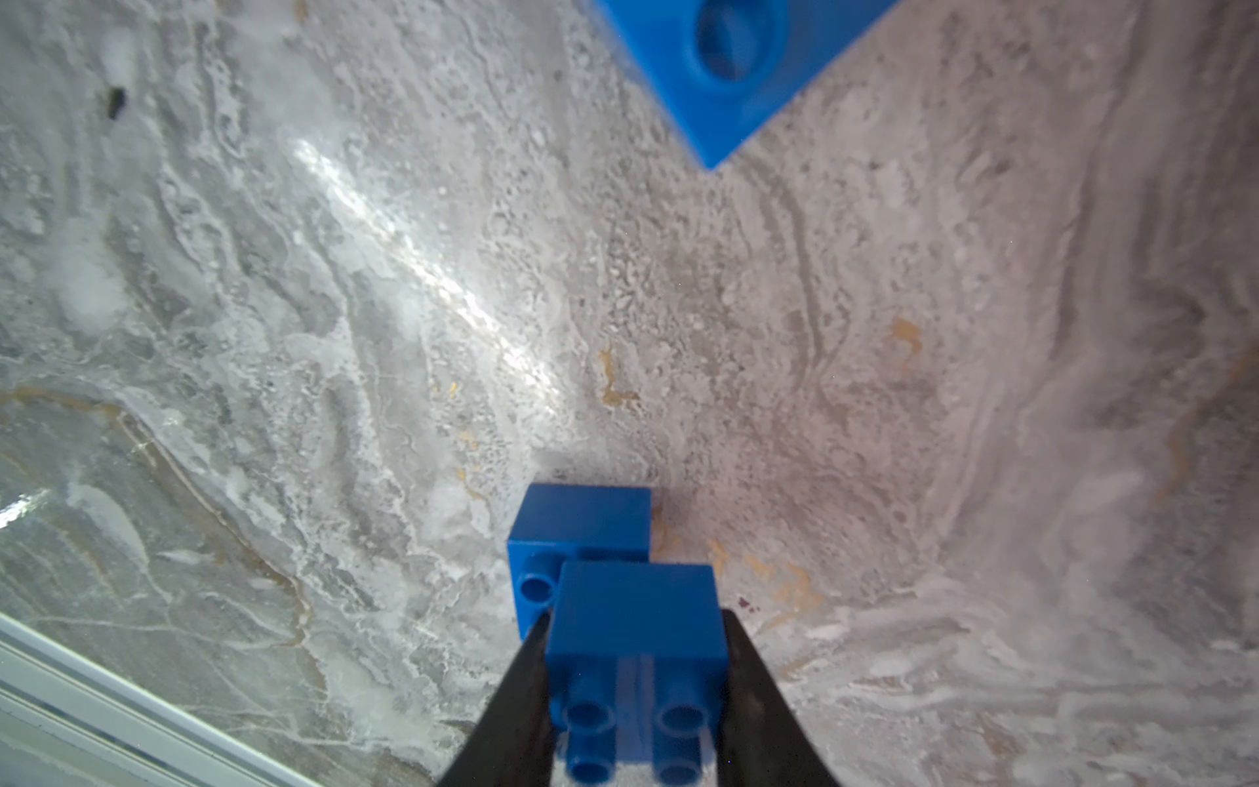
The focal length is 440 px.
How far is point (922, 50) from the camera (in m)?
0.074
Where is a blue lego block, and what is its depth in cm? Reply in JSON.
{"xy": [728, 58], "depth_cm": 4.1}
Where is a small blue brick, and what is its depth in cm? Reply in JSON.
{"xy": [636, 646], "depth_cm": 7.3}
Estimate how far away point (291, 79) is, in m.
0.080
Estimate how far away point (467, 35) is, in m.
0.076
